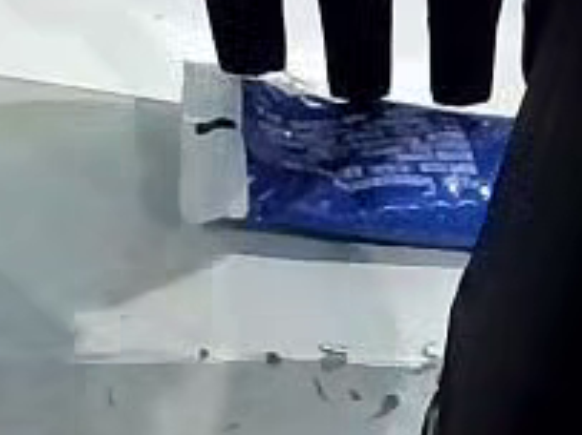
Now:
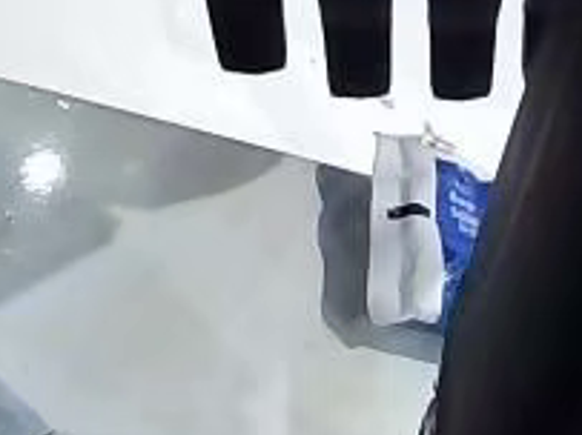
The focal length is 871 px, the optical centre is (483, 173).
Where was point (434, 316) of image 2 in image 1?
[244, 217]
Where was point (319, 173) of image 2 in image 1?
[133, 104]
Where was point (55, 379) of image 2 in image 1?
out of view
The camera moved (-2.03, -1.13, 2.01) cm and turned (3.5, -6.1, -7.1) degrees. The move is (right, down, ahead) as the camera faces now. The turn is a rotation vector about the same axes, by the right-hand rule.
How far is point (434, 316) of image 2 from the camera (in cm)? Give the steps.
Same point in image 1: (244, 217)
Lens distortion: small
Without the rotation = (244, 217) rotated by (-3.5, 6.1, 7.1) degrees = (334, 245)
Parallax in x = 334 - 434 = -100 px
Pixels from centre = 334 - 483 = -149 px
Depth = (focal length * move right - pixels from centre * move ahead) / parallax = (871 * (-2.03) - (-149) * 2.01) / (-100) = (-1768.13 - (-299.49)) / (-100) = -1468.64 / (-100) = 14.7 cm
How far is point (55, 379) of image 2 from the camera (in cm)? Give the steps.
Same point in image 1: out of view, so can't triangulate
Estimated depth ~ 12.6 cm
